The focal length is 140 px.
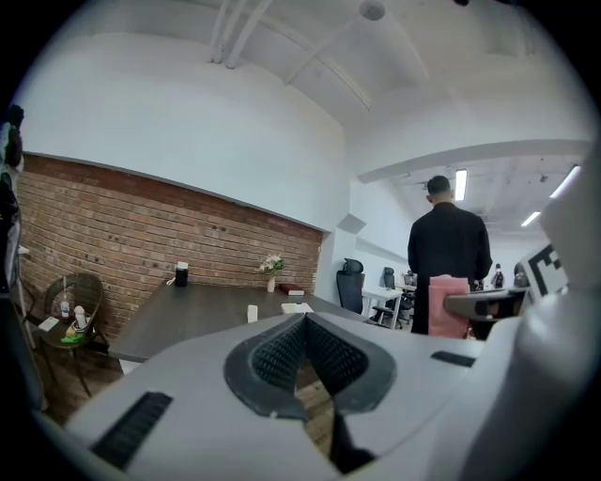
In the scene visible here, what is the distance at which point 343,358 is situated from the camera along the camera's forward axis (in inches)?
2.54

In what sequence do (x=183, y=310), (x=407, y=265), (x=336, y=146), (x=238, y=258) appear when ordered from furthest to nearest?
1. (x=407, y=265)
2. (x=336, y=146)
3. (x=238, y=258)
4. (x=183, y=310)

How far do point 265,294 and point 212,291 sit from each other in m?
0.386

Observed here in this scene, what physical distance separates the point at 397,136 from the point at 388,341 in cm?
188.9

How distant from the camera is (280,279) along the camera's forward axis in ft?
4.404

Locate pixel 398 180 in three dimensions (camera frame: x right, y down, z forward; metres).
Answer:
(2.178, -1.394, 2.729)

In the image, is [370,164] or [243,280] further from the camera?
[370,164]

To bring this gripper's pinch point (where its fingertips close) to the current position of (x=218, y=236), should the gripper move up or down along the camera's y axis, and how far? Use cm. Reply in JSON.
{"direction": "up", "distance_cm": 9.5}

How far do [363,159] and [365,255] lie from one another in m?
1.545

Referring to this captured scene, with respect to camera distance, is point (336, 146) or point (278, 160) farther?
point (336, 146)

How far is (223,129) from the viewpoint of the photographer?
855 millimetres

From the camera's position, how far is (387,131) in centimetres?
125.3

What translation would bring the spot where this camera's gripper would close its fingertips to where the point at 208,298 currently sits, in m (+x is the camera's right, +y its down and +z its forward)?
(-0.569, 0.281, 0.596)

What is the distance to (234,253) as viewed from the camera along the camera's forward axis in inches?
42.66

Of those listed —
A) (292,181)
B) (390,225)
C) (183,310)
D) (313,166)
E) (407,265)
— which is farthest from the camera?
(407,265)

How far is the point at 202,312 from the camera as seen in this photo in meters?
0.534

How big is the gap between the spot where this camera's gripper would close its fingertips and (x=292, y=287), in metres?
1.219

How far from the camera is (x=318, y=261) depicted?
1.654 m

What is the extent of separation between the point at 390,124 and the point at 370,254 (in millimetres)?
2039

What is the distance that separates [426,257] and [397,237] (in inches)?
108.58

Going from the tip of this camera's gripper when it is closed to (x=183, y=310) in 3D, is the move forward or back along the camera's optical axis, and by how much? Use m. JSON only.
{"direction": "forward", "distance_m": 0.379}

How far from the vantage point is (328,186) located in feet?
5.084

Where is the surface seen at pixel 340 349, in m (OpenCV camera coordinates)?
(0.021, 0.061, 0.068)

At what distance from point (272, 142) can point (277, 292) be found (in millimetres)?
1353

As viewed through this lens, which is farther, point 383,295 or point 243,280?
point 383,295

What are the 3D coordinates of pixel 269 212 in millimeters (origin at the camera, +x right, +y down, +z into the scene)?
(-300, -252, 1199)

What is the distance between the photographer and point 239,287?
109.5 cm
